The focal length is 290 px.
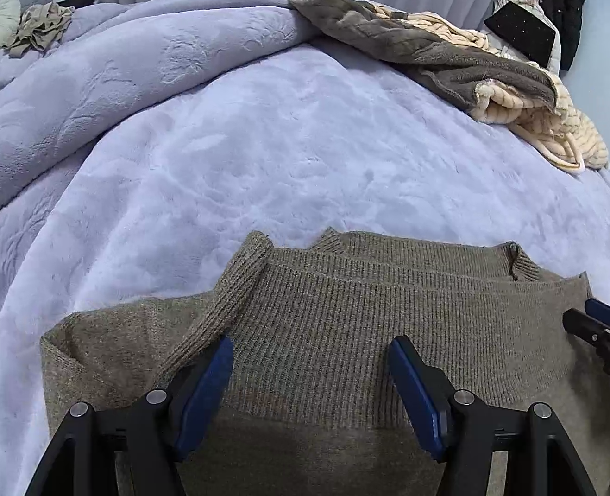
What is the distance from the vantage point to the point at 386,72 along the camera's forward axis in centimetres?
30.9

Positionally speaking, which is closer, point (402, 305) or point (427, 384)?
point (427, 384)

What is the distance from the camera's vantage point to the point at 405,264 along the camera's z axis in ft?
0.47

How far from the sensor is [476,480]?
0.125ft

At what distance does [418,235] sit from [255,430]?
13.1 cm

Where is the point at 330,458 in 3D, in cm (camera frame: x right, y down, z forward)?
(1.0, 8.1, 8.9)

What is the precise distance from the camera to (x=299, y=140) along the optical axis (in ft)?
0.61

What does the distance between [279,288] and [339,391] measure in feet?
0.17

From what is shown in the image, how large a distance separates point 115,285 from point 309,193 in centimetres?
11.4

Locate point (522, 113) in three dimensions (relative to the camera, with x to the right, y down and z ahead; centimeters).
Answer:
(33.5, -21.6, 31.3)

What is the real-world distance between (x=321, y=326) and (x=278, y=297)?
0.02 m

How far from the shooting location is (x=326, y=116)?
0.21 meters

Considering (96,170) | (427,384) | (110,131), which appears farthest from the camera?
(110,131)

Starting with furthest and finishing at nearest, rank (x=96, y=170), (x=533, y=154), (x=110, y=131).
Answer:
(x=533, y=154), (x=110, y=131), (x=96, y=170)

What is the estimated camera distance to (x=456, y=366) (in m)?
0.12

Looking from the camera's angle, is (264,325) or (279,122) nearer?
(264,325)

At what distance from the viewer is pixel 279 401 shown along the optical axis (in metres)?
0.10

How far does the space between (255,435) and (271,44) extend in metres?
0.37

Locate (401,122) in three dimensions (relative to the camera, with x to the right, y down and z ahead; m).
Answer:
(0.088, -0.118, 0.237)

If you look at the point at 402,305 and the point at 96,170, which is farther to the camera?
the point at 96,170

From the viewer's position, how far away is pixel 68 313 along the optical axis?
10.4cm

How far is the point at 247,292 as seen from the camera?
11.7cm

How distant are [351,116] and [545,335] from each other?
22.1 cm
